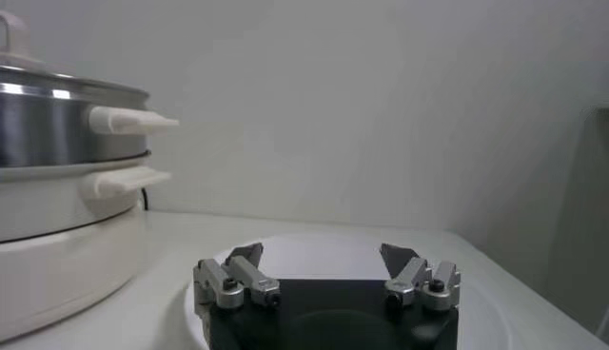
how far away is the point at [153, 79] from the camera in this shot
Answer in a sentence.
I'd estimate 61.1 centimetres.
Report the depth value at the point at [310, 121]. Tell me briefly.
Roughly 62.0 centimetres from the viewpoint.
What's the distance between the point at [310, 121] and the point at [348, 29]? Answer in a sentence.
It's about 18.7 centimetres.
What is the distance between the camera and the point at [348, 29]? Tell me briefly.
About 58.8 centimetres.
